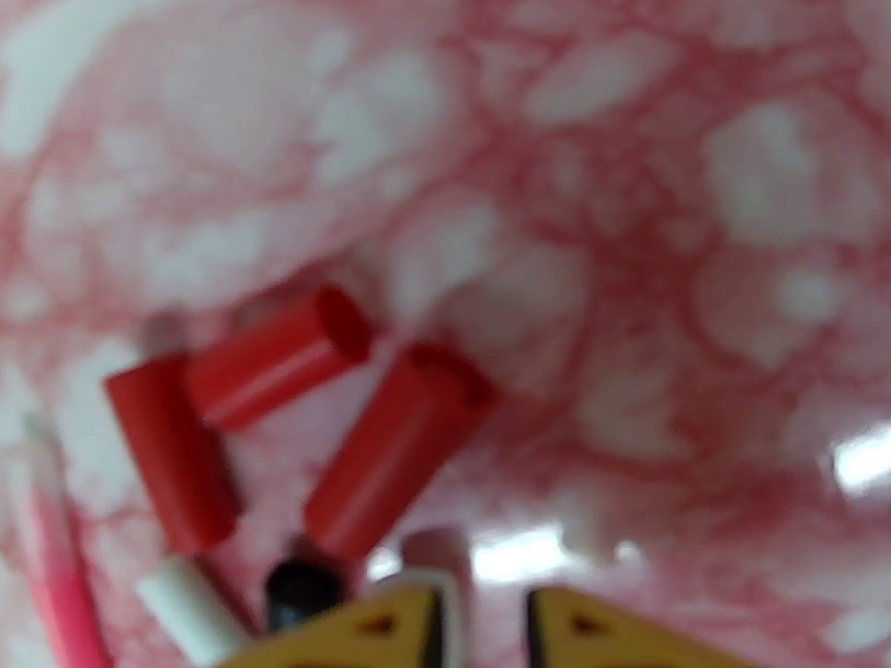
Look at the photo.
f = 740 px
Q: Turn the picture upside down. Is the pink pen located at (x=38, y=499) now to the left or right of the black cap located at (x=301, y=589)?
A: Right
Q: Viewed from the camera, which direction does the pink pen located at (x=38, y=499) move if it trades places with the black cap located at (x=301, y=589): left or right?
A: Right
